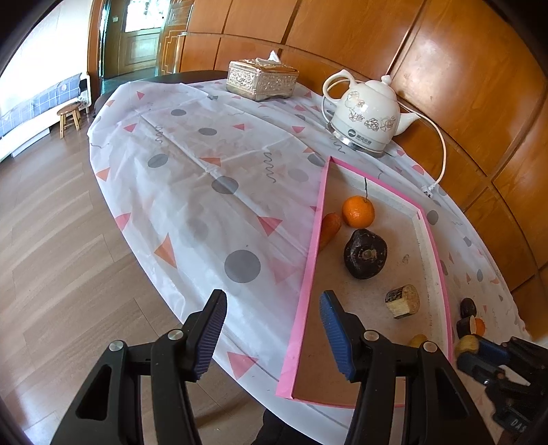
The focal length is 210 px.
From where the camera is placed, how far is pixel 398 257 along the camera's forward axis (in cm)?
24.0

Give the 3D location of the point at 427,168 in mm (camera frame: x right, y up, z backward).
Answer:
(426, 191, -438)

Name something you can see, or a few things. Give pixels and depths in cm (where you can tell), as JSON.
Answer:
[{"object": "little stool", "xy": [69, 107]}, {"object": "shiny patterned tissue box", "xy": [262, 79], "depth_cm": 39.8}, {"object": "tablecloth", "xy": [191, 191], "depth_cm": 21.1}]

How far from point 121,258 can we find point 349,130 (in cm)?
84.4

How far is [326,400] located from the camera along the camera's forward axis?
0.406ft

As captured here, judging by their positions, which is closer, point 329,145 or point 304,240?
point 304,240

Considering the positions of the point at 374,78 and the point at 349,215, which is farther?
the point at 374,78

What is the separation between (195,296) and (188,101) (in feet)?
1.370

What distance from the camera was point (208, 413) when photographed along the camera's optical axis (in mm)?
448

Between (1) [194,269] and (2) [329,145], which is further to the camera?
(2) [329,145]

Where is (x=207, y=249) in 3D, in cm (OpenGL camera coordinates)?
(-5.8, -1.0, -18.2)

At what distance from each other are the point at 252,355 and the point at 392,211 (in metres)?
0.290

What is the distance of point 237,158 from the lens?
0.270 meters

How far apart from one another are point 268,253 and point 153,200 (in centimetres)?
13.9

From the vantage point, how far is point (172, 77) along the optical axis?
1.546 feet

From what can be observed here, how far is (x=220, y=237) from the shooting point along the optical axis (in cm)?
19.0

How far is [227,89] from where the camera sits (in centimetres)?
46.0

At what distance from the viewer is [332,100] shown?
402 mm
